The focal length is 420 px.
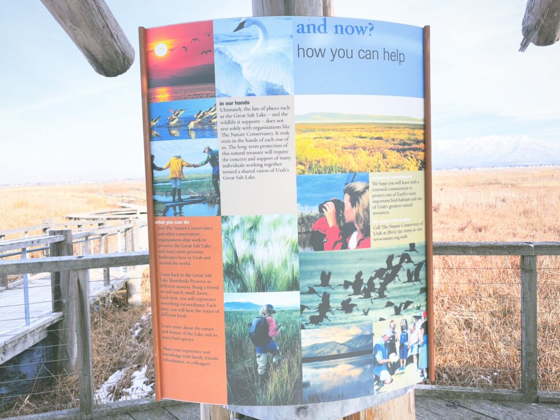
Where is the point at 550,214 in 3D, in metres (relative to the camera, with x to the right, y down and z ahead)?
(7.01, 0.11, 10.82)

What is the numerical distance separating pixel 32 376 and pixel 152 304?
517 centimetres

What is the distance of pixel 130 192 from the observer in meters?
27.1

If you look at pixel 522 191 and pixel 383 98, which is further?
pixel 522 191

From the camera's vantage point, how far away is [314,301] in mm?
1195

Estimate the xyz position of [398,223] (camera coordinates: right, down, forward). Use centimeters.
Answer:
(36, 4, 128)

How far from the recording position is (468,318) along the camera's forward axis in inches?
170

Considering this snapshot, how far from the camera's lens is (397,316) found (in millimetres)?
1299

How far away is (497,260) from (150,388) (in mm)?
5037

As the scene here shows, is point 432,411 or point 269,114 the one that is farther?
point 432,411

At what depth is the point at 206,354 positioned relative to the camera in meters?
1.24

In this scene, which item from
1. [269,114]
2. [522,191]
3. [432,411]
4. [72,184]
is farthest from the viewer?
[72,184]

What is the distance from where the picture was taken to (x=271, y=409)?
53.3 inches

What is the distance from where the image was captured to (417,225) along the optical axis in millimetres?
1327

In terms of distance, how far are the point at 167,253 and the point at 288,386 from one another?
0.53 m

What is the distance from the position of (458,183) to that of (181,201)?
51.7 ft

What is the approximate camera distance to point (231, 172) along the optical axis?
118cm

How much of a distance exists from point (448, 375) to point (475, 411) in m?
1.24

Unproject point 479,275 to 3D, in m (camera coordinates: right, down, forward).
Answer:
(2.51, 0.82, 5.24)

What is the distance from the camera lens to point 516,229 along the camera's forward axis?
1012 centimetres

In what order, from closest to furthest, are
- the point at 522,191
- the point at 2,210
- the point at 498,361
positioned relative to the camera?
the point at 498,361, the point at 522,191, the point at 2,210

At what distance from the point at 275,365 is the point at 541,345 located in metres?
3.40

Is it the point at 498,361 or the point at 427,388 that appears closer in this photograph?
the point at 427,388
